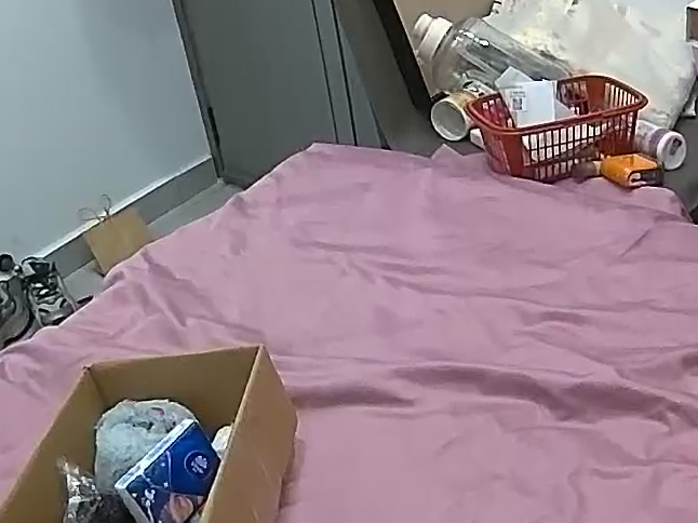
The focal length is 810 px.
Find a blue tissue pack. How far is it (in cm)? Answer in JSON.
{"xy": [163, 493], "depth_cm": 54.8}
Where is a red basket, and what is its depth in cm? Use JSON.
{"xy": [541, 151], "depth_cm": 88.9}
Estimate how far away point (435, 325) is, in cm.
71.2
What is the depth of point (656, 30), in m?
1.028
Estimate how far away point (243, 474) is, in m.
0.513
